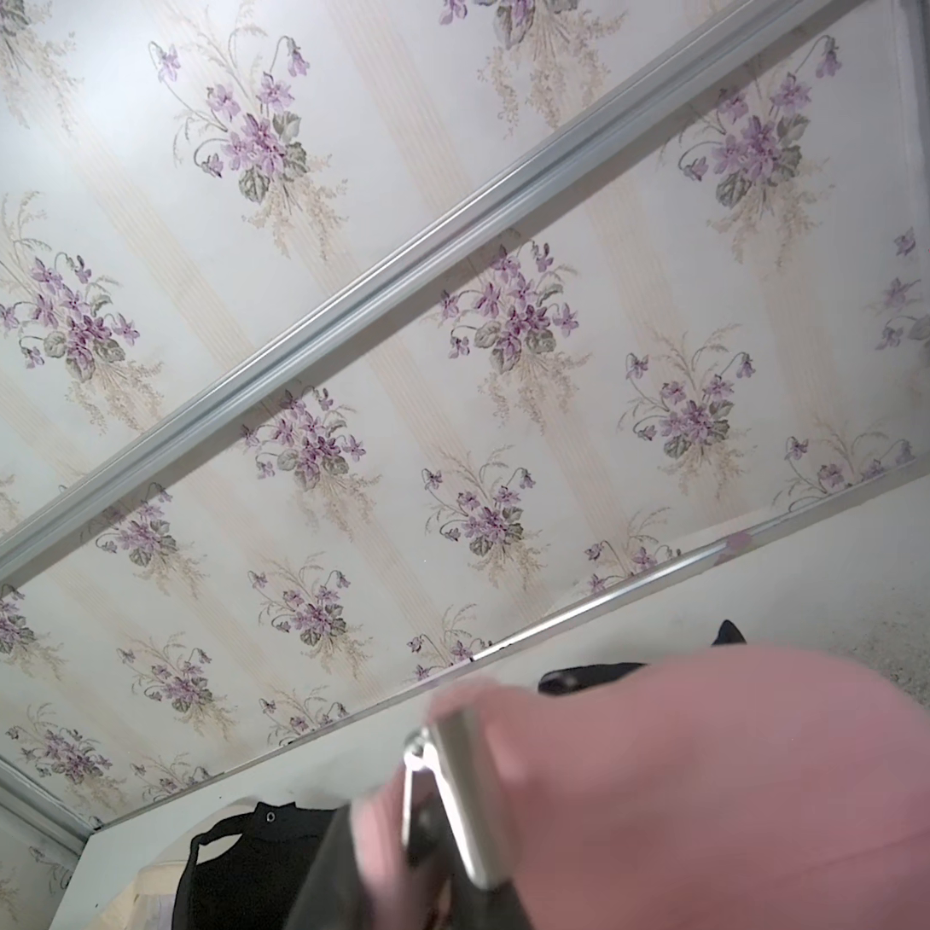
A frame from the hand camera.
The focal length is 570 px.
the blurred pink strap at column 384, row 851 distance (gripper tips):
1.5cm.
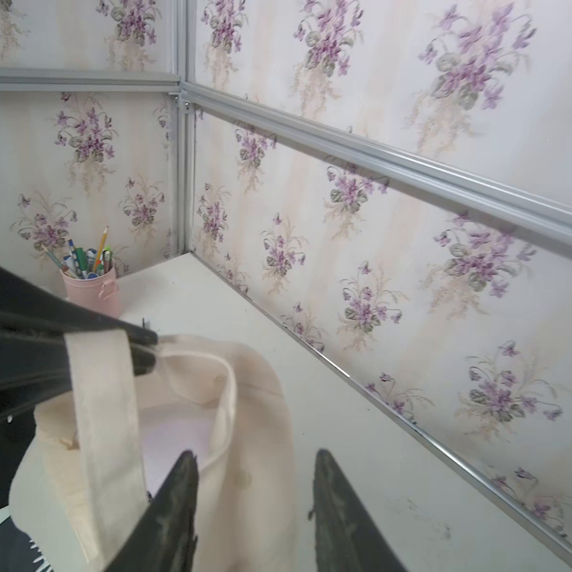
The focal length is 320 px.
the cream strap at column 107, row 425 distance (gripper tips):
4.6cm.
